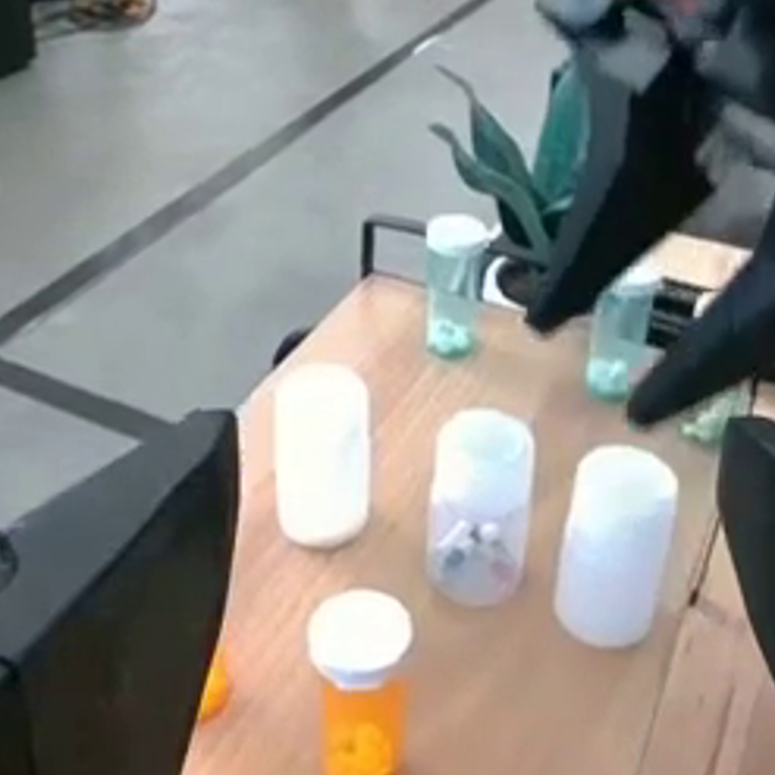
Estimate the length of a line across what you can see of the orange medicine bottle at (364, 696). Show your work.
Real size: about 2.2 cm
Edge pixels: (321, 696), (406, 696)
Size in the image = 406 - 321 = 85 px
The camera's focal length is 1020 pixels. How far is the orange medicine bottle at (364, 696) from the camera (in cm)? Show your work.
Distance = focal length * real size / size in the image = 1020 * 2.2 / 85 = 26.4 cm
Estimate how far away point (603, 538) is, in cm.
31.7
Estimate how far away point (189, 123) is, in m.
3.22
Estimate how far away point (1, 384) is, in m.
2.08
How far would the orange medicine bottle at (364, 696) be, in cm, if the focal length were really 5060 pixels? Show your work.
Distance = focal length * real size / size in the image = 5060 * 2.2 / 85 = 131.0 cm
